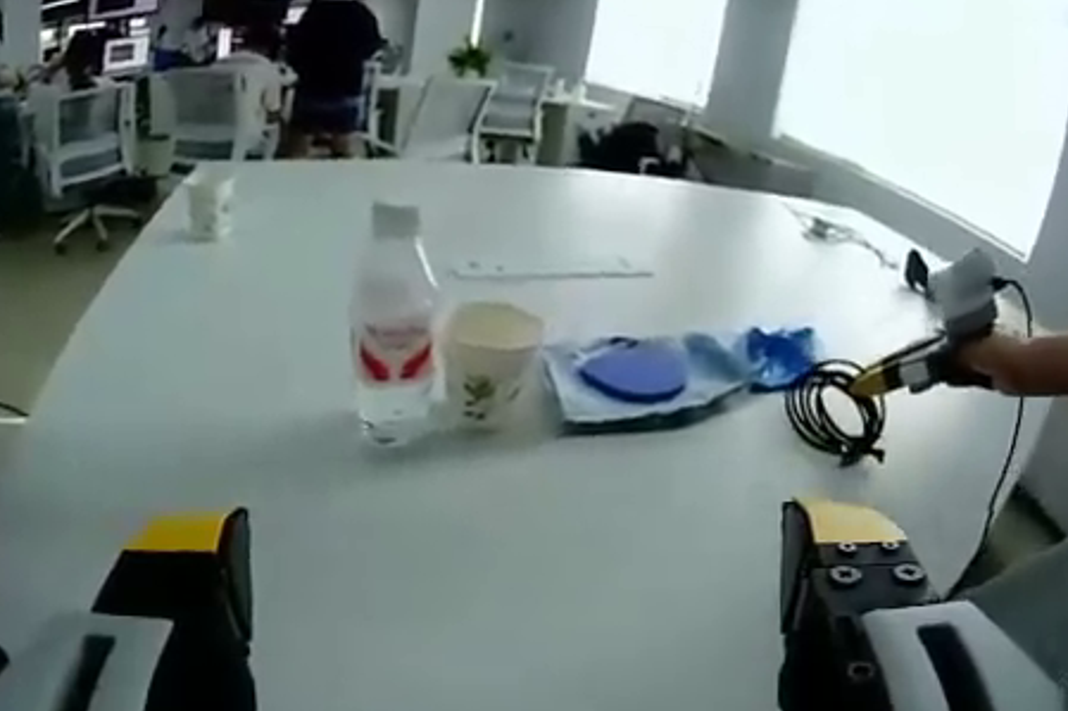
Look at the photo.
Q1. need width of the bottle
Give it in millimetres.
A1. 49

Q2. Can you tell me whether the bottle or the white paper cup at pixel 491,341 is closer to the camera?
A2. bottle

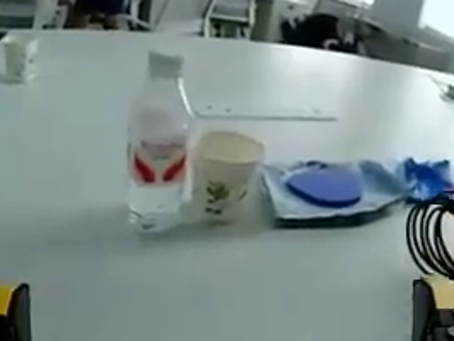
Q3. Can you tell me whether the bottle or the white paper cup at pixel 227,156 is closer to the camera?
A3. bottle

